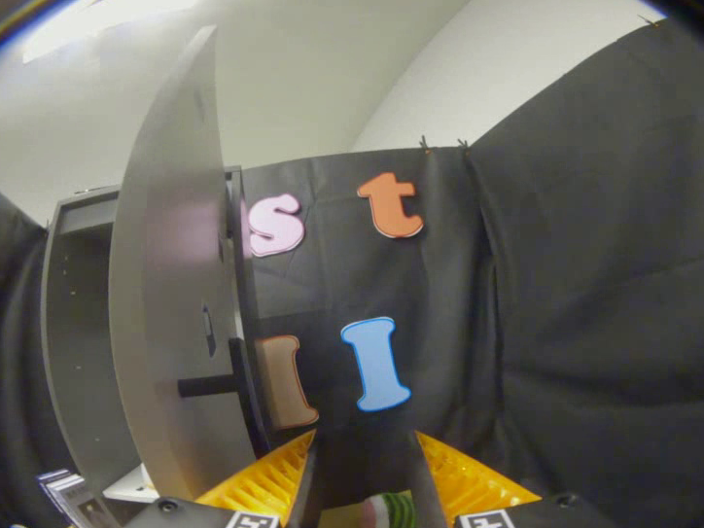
[INFO] range the surface at (291, 268) to the small watermelon-slice toy at (392, 524) (cm): 82.9
[INFO] the surface at (594, 180) range from camera (cm): 54.4
[INFO] the surface at (500, 510) camera depth (cm): 5.5
[INFO] the small watermelon-slice toy at (392, 524) z distance from camera (cm): 43.2
